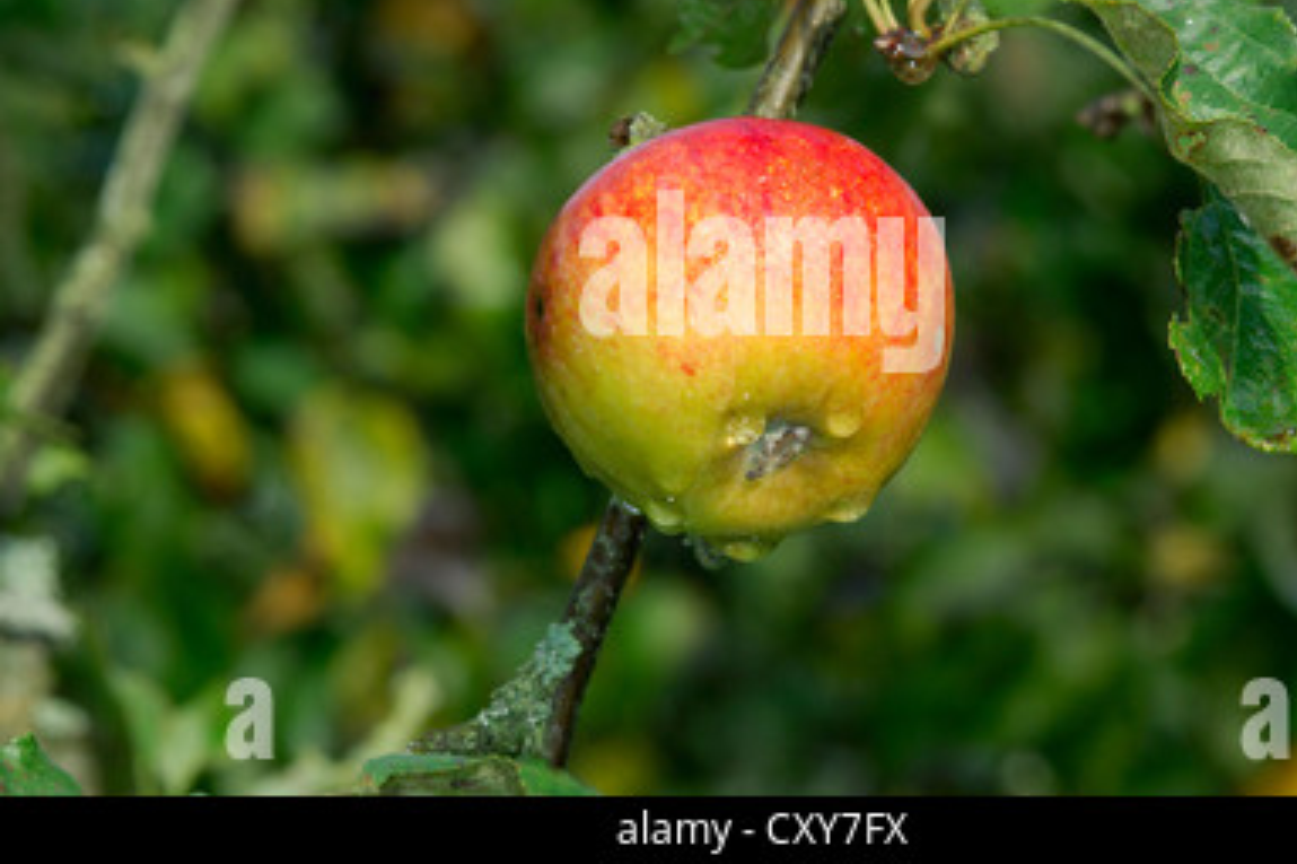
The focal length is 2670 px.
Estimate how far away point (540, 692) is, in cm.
43.4
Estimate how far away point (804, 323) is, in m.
0.429
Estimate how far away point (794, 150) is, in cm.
43.7
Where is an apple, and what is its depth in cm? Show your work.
Pixel: (743, 330)
Edges: (645, 513), (844, 137)
Apparent span = sqrt((844 - 645)^2 + (513 - 137)^2) = 425 px
Physical span: about 6.9 cm
Depth = focal length * physical span / apparent span = 2670 * 6.9 / 425 = 43.3 cm
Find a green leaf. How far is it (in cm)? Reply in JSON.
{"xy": [1261, 198], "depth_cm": 42.7}
